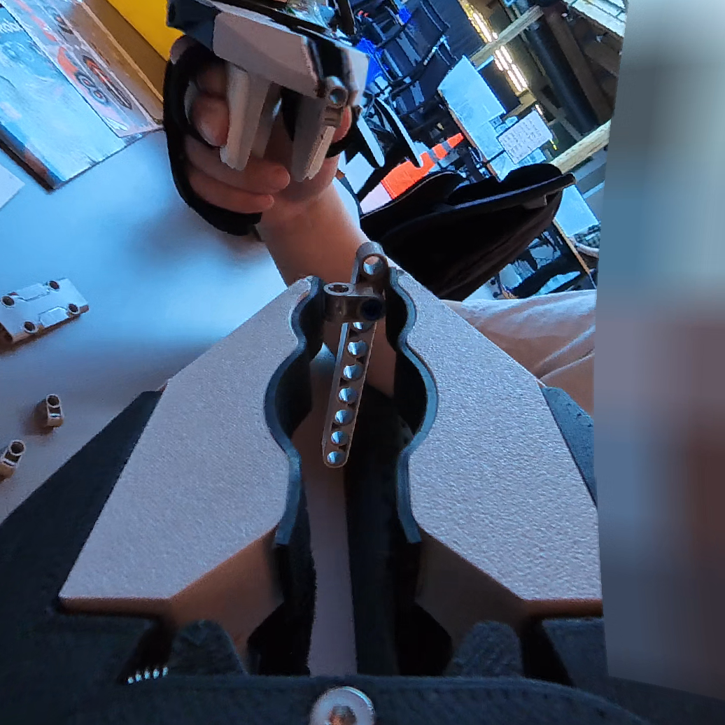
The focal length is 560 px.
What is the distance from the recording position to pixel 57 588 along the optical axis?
6.7cm

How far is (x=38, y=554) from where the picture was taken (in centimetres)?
7.0

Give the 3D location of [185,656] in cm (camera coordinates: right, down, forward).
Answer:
(-1.8, 3.0, 6.0)

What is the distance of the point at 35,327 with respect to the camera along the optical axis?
0.286 metres

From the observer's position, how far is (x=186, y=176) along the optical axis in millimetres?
280

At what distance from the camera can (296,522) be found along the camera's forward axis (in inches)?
2.94

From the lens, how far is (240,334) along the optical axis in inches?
4.29

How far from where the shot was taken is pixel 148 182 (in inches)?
17.76

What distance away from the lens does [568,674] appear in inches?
2.34

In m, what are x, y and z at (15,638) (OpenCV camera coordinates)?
(-0.037, 0.029, 0.062)

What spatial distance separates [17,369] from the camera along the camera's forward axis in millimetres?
274

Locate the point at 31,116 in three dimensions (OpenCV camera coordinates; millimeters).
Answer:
(-223, -167, 368)
